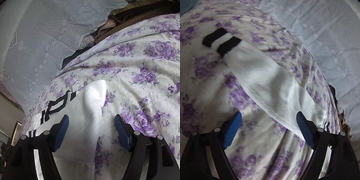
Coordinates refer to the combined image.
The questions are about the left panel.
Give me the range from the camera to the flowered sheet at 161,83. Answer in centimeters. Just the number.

8.9

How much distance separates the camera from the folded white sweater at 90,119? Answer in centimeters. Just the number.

12.1

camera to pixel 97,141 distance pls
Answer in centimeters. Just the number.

10.3

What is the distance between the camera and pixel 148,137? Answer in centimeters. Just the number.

6.2

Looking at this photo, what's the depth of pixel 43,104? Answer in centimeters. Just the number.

40.1

